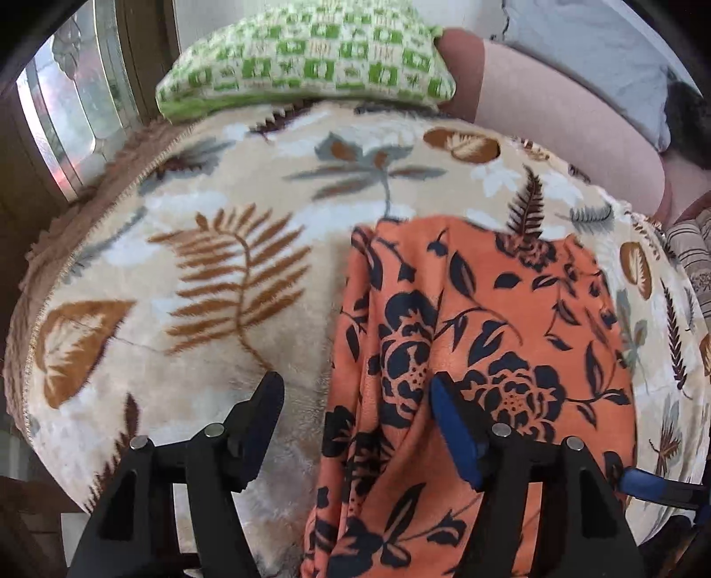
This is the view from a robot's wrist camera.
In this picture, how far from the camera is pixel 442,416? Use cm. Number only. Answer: 9.7
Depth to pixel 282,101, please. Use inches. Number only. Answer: 13.8
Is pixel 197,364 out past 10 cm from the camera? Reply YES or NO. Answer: YES
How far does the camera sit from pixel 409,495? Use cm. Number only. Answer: 9.8
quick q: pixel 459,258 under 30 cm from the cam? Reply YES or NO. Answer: YES
